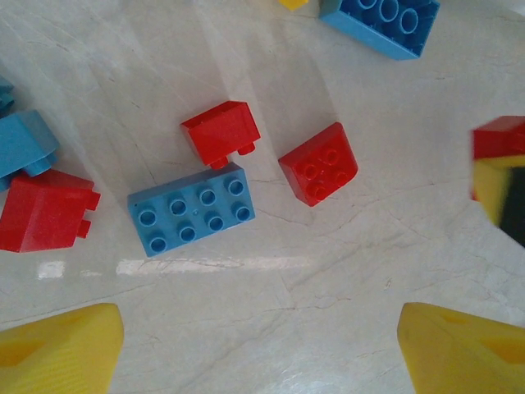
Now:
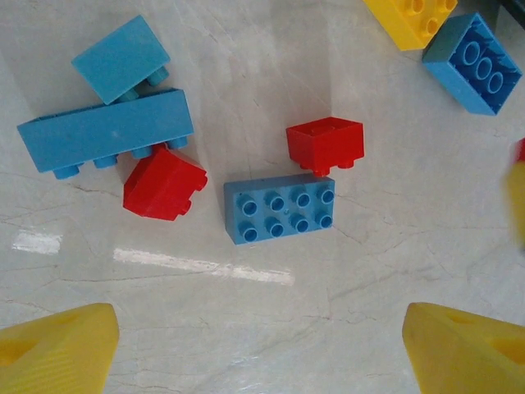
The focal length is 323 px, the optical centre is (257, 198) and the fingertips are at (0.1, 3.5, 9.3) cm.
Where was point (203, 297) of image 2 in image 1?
[144, 313]
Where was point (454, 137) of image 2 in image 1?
[387, 91]
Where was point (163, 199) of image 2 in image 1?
[40, 229]
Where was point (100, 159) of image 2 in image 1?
out of view
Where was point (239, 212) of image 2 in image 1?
[140, 223]
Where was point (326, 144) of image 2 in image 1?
[209, 133]
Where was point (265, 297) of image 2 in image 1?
[213, 300]
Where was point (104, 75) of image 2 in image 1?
out of view
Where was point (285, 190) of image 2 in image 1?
[187, 191]
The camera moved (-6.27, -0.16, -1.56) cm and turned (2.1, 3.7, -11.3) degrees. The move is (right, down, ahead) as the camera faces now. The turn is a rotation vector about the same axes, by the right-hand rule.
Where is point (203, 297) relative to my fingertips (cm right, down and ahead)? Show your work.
In image 1: (144, 313)
Lens distortion: small
Without the rotation = (144, 313) rotated by (-2.1, -3.7, 11.3) degrees = (96, 302)
Disparity in x = 96 − 203 = -107 px
Pixels from centre = 96 − 257 = -161 px
Depth = (focal length × move right − pixels from centre × move ahead) ÷ disparity = (323 × (-6.27) − (-161) × (-1.56)) ÷ (-107) = (-2025.21 − 251.16) ÷ (-107) = -2276.37 ÷ (-107) = 21.3 cm
Right of the camera = (x − centre x) × depth ÷ focal length = (203 − 257) × 21.3 ÷ 323 = -3.6 cm
Down from the camera = (y − centre y) × depth ÷ focal length = (297 − 198) × 21.3 ÷ 323 = 6.5 cm
Offset = (right, down, depth) − fingertips = (-3.6, 6.5, 21.3) − (0.1, 3.5, 9.3) = (-3.7, 3.0, 12.0) cm
Between the fingers? no
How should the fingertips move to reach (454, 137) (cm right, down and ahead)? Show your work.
In image 1: (387, 91)
Lens distortion: small
Without the rotation = (387, 91) rotated by (-2.1, -3.7, 11.3) degrees = (379, 131)
Disparity in x = 379 − 454 = -75 px
Pixels from centre = 379 − 257 = 122 px
Depth = (focal length × move right − pixels from centre × move ahead) ÷ disparity = (323 × (-6.27) − 122 × (-1.56)) ÷ (-75) = (-2025.21 − (-190.32)) ÷ (-75) = -1834.89 ÷ (-75) = 24.5 cm
Right of the camera ≈ 15.1 cm
Down from the camera ≈ -4.6 cm
Offset = (right, down, depth) − fingertips = (15.1, -4.6, 24.5) − (0.1, 3.5, 9.3) = (15.0, -8.1, 15.2) cm
Between the fingers? no
